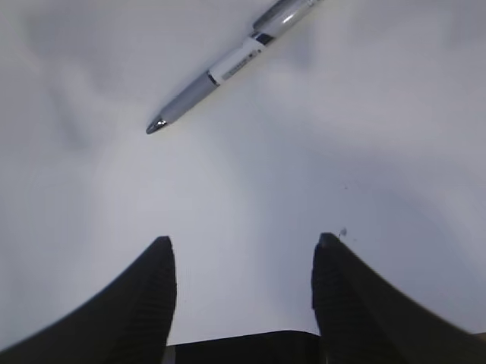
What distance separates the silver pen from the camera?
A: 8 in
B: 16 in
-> A
